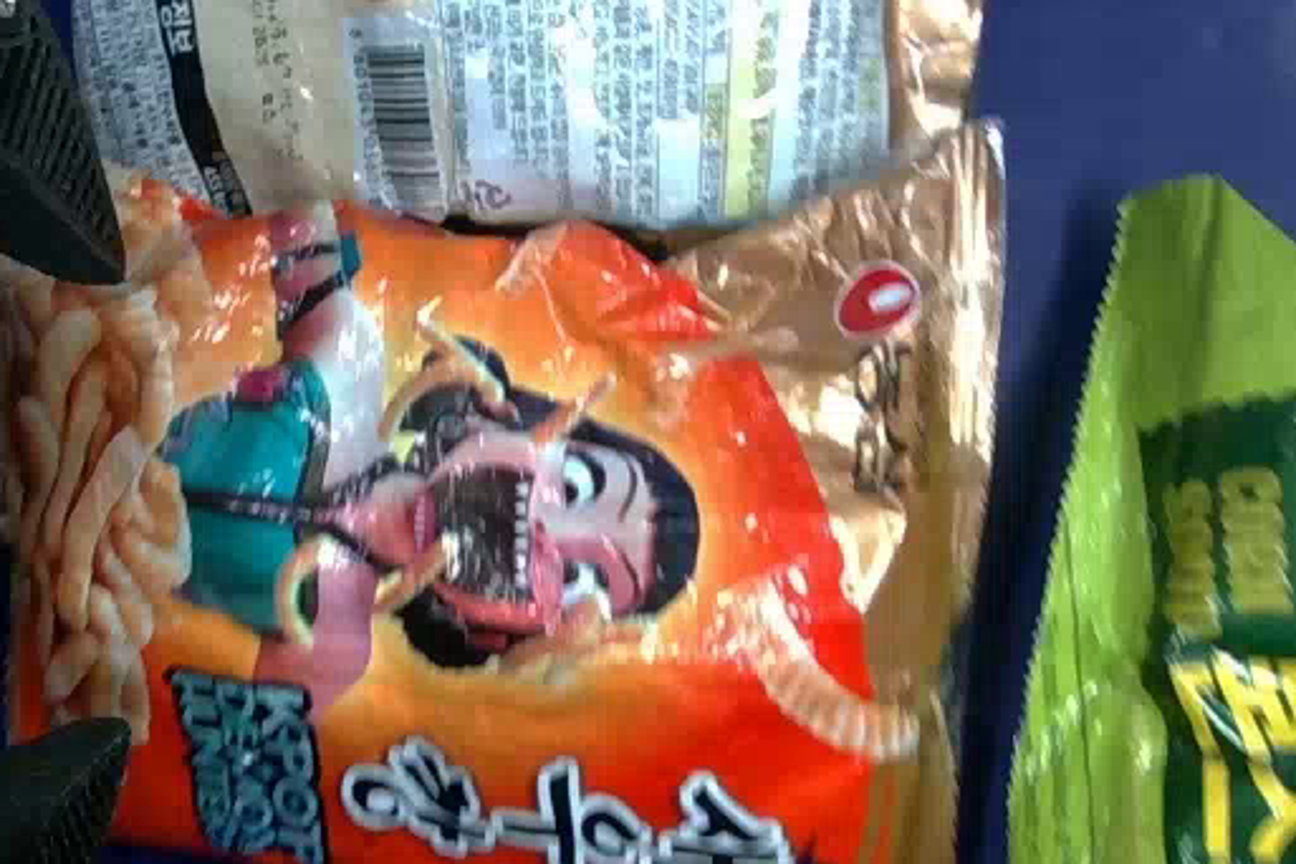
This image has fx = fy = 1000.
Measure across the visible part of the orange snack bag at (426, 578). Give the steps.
Actual span ≈ 20.5 cm
Opposite edges: (17, 601), (973, 548)
Span in the image = sqrt((973 - 17)^2 + (601 - 548)^2) = 957 px
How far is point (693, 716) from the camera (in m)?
0.184
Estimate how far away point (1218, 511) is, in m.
0.176
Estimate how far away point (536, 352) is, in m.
0.182
